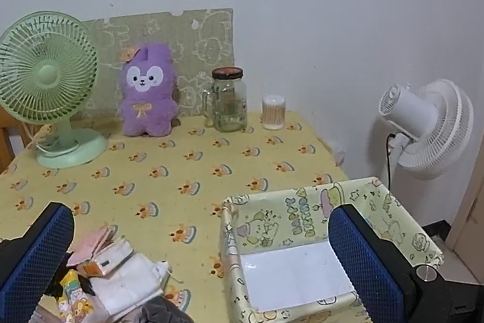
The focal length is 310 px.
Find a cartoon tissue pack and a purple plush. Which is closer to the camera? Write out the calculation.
Cartoon tissue pack: pixel (78, 310), depth ≈ 24.7 cm
Purple plush: pixel (149, 92), depth ≈ 70.4 cm
Comparison: 24.7 < 70.4
Answer: cartoon tissue pack
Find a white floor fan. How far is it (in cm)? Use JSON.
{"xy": [428, 124], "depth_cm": 65.1}
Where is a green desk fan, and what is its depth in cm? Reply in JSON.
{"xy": [48, 84], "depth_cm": 50.4}
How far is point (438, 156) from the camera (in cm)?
58.9
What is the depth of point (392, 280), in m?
0.064
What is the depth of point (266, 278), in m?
0.316
